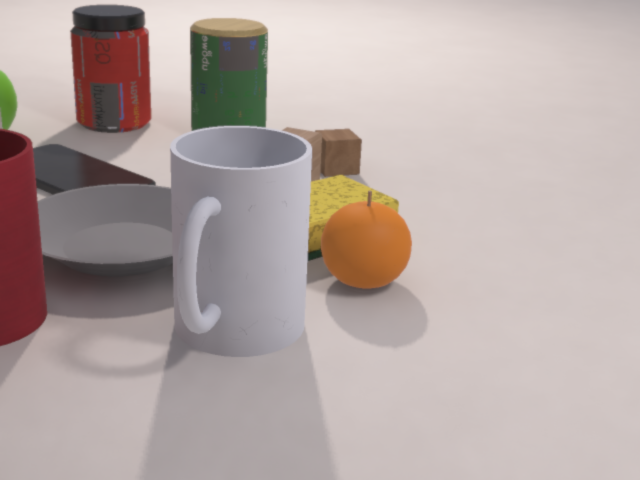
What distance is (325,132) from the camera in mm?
800

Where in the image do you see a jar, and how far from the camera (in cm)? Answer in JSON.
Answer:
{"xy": [111, 68], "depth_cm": 85.0}

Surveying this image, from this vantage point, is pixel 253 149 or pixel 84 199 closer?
pixel 253 149

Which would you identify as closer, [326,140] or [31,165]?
[31,165]

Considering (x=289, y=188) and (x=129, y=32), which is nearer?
(x=289, y=188)

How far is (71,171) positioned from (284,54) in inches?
22.04

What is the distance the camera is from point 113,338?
1.705ft

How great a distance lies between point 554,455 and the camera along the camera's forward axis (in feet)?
1.433

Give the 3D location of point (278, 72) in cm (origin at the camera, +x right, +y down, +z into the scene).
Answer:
(-5.3, -21.6, 114.7)

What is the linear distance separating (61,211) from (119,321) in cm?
15.0

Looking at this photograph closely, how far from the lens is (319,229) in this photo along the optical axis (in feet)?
2.046

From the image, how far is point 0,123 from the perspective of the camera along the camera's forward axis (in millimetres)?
626

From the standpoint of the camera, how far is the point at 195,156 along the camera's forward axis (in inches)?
20.61

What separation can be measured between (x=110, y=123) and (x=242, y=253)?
0.440 meters

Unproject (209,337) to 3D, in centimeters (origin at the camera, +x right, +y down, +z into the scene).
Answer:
(-6.3, 5.5, 50.5)

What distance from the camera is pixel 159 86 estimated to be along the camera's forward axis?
105.5cm

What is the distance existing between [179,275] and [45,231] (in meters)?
0.215

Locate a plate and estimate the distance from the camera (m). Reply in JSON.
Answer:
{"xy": [109, 229], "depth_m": 0.654}

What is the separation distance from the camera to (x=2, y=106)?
80.5 cm
